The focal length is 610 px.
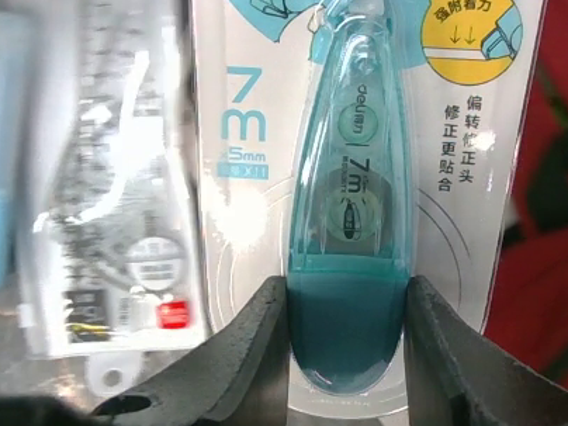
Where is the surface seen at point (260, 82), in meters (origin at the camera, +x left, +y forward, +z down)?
(0.005, 0.142, -0.030)

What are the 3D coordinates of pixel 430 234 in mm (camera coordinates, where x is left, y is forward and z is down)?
(-35, 143, 5)

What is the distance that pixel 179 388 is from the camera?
81 millimetres

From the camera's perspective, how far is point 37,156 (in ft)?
0.92

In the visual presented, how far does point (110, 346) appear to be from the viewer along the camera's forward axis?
28.7 cm

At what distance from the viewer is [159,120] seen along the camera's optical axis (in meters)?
0.27

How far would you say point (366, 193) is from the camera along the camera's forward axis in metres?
0.13

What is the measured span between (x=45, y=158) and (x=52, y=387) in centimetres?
10.8

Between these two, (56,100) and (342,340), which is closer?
(342,340)

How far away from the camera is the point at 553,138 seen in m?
0.23

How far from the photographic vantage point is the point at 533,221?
9.67 inches

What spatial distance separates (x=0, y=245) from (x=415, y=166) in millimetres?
206

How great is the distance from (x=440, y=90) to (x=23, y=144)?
204 millimetres

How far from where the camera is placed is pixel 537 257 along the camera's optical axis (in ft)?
0.75

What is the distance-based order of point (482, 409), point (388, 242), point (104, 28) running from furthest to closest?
point (104, 28) → point (388, 242) → point (482, 409)

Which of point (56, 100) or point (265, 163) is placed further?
point (56, 100)

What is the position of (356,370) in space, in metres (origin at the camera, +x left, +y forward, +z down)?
(-0.017, 0.139, 0.036)

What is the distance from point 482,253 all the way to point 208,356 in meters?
0.08

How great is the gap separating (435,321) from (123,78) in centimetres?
20.7

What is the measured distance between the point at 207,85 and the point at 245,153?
18 mm

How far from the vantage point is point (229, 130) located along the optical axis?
146 millimetres

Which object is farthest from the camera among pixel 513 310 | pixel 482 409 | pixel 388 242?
pixel 513 310

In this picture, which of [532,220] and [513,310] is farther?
[532,220]
